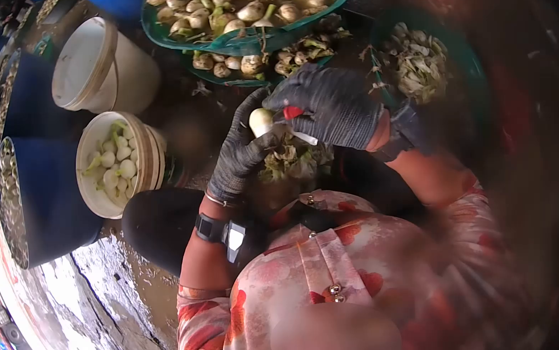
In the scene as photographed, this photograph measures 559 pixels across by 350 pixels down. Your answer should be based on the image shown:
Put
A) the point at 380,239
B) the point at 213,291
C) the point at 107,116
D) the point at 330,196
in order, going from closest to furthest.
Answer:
1. the point at 380,239
2. the point at 213,291
3. the point at 330,196
4. the point at 107,116

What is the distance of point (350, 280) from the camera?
0.188m

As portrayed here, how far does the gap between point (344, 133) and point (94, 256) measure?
129.2cm

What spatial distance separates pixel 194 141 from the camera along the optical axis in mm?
869

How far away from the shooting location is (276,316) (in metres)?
0.186

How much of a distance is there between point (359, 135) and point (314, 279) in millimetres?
167

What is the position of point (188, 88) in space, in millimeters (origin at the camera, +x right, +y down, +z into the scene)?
(-335, -322, 723)

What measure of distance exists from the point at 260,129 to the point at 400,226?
0.218 m

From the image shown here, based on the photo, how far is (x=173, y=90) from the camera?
0.734m

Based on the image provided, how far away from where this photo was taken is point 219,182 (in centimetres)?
28.9

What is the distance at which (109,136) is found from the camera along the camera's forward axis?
51.9cm

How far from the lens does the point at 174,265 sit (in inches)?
13.11

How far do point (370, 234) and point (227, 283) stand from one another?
21.7 centimetres

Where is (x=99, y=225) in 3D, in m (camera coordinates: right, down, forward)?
(-0.866, 0.254, 0.779)

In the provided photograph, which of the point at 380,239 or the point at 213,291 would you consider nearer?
the point at 380,239

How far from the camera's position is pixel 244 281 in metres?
0.243

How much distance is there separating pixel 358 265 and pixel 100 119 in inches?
26.12

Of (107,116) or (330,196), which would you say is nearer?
(330,196)

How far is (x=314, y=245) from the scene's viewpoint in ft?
0.815

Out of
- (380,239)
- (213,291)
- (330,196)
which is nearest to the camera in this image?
(380,239)

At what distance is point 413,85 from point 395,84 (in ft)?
0.224

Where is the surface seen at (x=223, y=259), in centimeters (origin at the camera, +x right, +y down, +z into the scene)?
(-8.1, 12.5, 30.1)

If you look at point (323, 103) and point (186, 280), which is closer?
point (323, 103)
